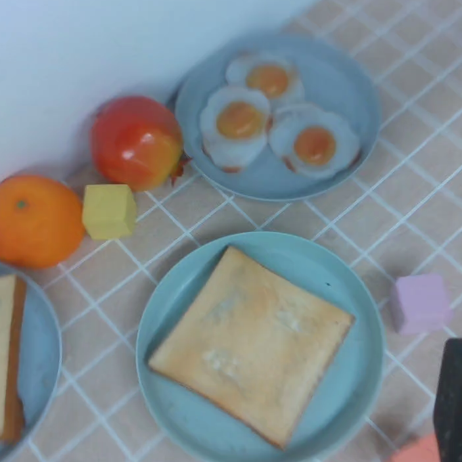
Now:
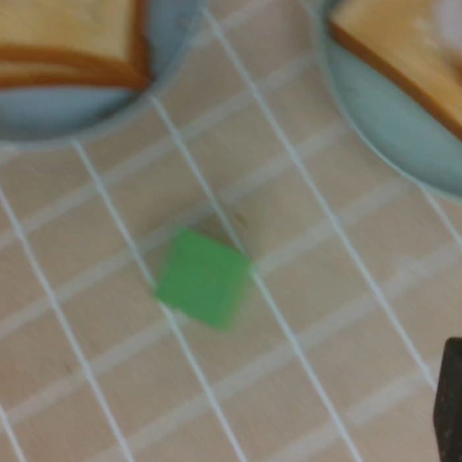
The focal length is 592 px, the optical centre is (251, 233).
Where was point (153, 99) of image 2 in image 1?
[28, 441]
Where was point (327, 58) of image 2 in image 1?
[149, 385]
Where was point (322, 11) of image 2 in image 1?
[143, 356]
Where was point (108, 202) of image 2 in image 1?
out of view
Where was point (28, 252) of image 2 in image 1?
out of view
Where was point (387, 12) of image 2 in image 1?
[179, 351]
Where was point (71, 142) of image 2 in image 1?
out of view
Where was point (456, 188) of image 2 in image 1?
out of view
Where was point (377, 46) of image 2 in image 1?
[177, 376]
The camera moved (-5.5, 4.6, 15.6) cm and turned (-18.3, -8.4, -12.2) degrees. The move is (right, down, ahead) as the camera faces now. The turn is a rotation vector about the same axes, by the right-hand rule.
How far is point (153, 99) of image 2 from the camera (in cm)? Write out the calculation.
In image 1: (28, 441)
Lens distortion: small
Without the rotation = (28, 441) rotated by (18.3, 8.4, 12.2) degrees = (114, 203)
Disparity in y = 203 - 99 = 104 px
Pixels from centre = 203 - 233 = -30 px
Depth = (focal length × move down - pixels from centre × move ahead) / disparity = (592 × 4.6 - (-30) × 15.6) / 104 = (2723.2 - (-468)) / 104 = 3191.2 / 104 = 30.7 cm
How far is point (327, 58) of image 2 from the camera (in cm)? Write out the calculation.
In image 1: (149, 385)
Lens distortion: small
Without the rotation = (149, 385) rotated by (18.3, 8.4, 12.2) degrees = (230, 178)
Disparity in y = 178 - 58 = 120 px
Pixels from centre = 178 - 233 = -55 px
Depth = (focal length × move down - pixels from centre × move ahead) / disparity = (592 × 4.6 - (-55) × 15.6) / 120 = (2723.2 - (-858)) / 120 = 3581.2 / 120 = 29.8 cm
